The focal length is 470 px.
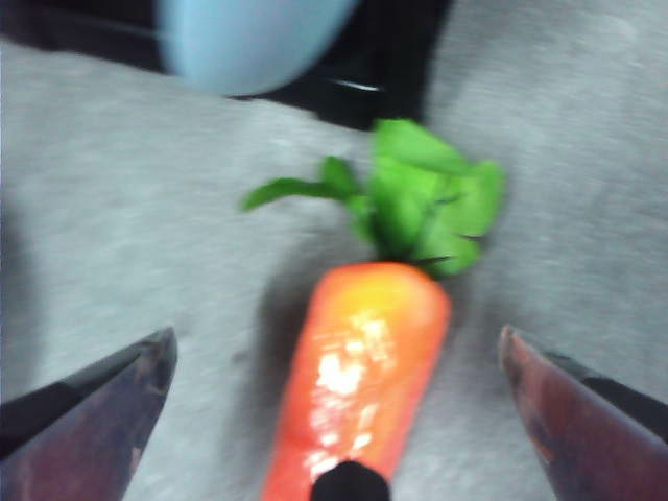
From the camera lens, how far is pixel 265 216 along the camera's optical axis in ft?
0.59

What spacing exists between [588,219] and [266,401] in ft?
0.42

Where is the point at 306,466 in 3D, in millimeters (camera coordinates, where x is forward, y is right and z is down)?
(125, -9, 57)

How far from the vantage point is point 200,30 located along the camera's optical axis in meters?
0.10

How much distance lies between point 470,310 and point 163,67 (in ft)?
0.52

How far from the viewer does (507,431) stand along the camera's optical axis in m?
0.15

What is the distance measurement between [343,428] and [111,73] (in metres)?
0.18

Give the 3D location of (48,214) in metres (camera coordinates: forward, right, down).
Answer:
(0.190, -0.118, -0.014)

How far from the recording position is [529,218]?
167 millimetres

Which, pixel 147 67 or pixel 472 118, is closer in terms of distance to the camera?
pixel 472 118

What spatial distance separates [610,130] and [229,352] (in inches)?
6.26

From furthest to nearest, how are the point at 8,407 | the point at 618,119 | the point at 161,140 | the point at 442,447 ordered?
the point at 161,140 > the point at 618,119 > the point at 442,447 > the point at 8,407

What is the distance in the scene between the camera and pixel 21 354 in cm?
17.6

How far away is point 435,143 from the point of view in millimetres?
135

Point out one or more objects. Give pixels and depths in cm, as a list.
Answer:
- carrot (361, 354): 12.5 cm
- blue plate (252, 37): 10.0 cm

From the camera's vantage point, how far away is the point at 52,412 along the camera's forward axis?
0.08 m

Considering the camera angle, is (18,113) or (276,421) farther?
(18,113)

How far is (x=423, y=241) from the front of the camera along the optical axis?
0.15 meters
